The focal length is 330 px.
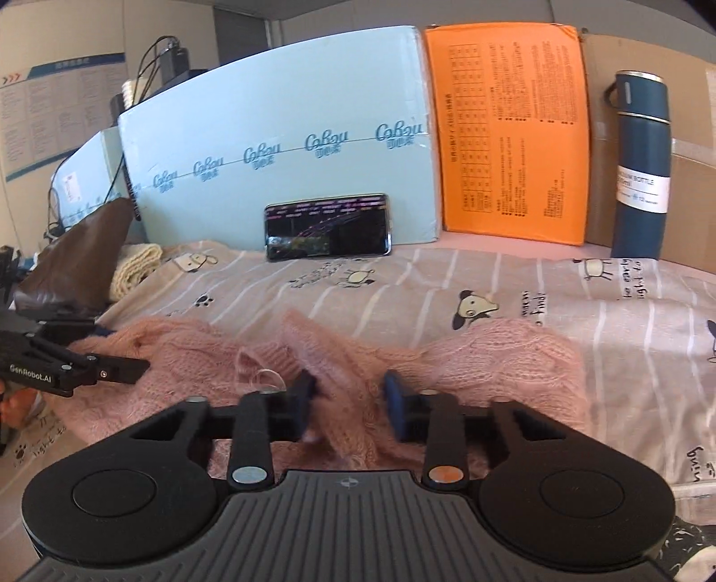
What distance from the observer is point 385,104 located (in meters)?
0.330

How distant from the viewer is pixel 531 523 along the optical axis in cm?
4.0

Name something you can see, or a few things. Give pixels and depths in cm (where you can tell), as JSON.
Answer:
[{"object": "blue bottle", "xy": [640, 166]}, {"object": "phone", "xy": [329, 233], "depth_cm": 39.6}]

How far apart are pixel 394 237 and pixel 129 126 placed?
1.458 feet

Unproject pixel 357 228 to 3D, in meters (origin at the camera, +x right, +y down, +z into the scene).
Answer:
(0.013, -0.082, 0.388)

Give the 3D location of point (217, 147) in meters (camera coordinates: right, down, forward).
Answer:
(-0.173, -0.200, 0.391)

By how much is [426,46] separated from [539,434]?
1.425 feet

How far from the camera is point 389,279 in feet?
1.073

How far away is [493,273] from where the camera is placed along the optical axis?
298mm

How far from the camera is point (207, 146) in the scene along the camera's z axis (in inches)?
15.46

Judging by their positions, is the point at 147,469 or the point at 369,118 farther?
the point at 369,118

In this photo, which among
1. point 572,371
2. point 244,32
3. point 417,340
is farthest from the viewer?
point 244,32

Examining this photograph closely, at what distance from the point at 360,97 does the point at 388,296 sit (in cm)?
23.6

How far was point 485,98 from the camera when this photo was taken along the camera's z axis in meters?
0.325

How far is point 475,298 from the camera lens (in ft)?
0.768

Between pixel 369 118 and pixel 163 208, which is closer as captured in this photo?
pixel 369 118

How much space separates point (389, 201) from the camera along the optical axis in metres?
0.385

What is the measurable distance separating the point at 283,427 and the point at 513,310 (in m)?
0.187
